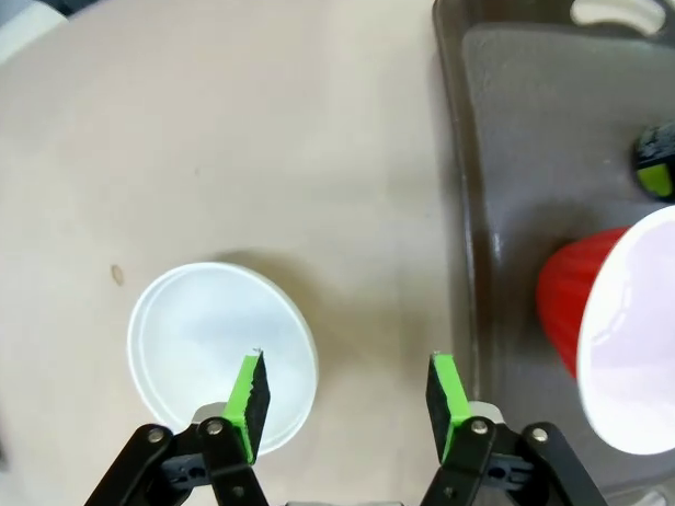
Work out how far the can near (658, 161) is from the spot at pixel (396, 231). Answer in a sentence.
In the real scene, the can near (658, 161) and the spot at pixel (396, 231) are separated by 16.5 cm, point to point.
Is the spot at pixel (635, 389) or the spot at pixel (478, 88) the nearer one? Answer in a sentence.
In the depth comparison of the spot at pixel (635, 389) and the spot at pixel (478, 88), the closer one is the spot at pixel (635, 389).
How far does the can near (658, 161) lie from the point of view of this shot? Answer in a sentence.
In camera coordinates, the can near (658, 161) has a depth of 17.1 cm.
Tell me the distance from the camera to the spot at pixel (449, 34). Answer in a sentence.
The camera is separated from the spot at pixel (449, 34) by 20.7 cm.
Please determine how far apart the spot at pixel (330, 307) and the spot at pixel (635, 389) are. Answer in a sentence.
The spot at pixel (330, 307) and the spot at pixel (635, 389) are 17.8 cm apart.
